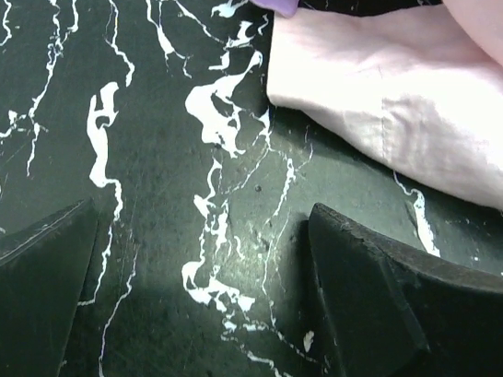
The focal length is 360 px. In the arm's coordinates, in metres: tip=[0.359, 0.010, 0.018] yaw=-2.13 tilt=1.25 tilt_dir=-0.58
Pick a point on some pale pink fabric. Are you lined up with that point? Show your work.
Pale pink fabric: pixel (406, 82)
Where the gripper would land if lowered vertically: (199, 215)
Error right in the image ≈ 0.080 m
Error up in the image ≈ 0.047 m
Image right, in the arm's axes = (cos(yaw), sin(yaw)) = (cos(-2.13), sin(-2.13)) = (-0.531, -0.848)
Image up, in the arm's axes = (-sin(yaw), cos(yaw)) = (0.848, -0.531)
Move = error right * image right + error up * image up = 0.080 * (-0.531, -0.848) + 0.047 * (0.848, -0.531) = (-0.003, -0.093) m
New position = tip + move = (0.359, 0.010) + (-0.003, -0.093) = (0.356, -0.083) m
Length of the move = sqrt((-0.003)^2 + (-0.093)^2) = 0.093 m
Lined up (within 0.02 m)? 0.093 >= 0.02, so no
